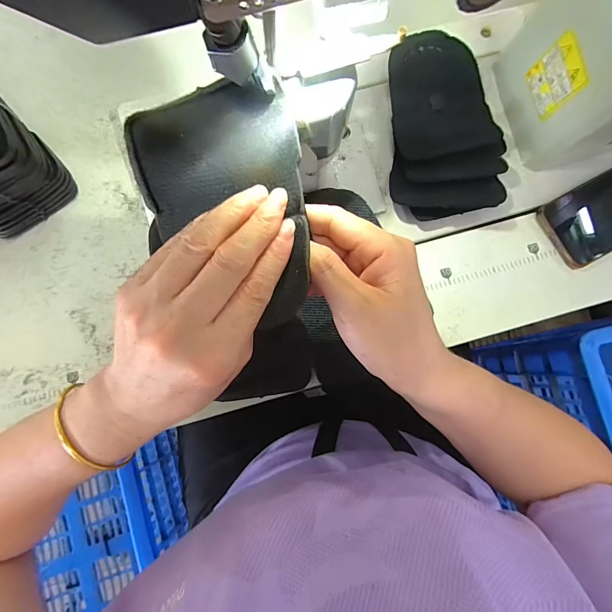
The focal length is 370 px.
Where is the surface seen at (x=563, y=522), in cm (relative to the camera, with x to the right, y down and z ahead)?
(16.8, 14.2, 24.1)

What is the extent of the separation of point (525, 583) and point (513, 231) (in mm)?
325

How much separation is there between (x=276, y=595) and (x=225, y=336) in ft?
0.455

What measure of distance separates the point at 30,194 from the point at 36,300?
10.6 cm

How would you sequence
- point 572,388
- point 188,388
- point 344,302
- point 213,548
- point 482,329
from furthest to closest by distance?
point 572,388 → point 482,329 → point 213,548 → point 344,302 → point 188,388

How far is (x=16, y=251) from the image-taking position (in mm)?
387

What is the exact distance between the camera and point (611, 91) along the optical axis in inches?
11.19

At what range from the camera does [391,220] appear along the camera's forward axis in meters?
0.394

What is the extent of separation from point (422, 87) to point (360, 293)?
302mm

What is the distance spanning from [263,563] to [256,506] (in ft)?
0.108

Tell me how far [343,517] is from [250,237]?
0.564 feet

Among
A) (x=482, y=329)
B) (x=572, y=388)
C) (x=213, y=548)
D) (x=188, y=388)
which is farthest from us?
(x=572, y=388)

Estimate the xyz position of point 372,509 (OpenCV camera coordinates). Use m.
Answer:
(0.040, 0.121, 0.219)

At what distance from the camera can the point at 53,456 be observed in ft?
0.709

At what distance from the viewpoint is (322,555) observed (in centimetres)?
20.5

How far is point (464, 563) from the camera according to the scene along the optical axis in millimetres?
183

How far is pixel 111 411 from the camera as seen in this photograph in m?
0.208

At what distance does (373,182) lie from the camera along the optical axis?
0.386 m

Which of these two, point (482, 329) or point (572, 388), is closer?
point (482, 329)

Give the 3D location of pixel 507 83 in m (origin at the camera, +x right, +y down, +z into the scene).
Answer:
(0.209, -0.231, 0.382)

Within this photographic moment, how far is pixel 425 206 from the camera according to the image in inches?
13.90

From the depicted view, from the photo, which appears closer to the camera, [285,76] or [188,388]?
[188,388]

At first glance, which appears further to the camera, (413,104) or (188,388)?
(413,104)
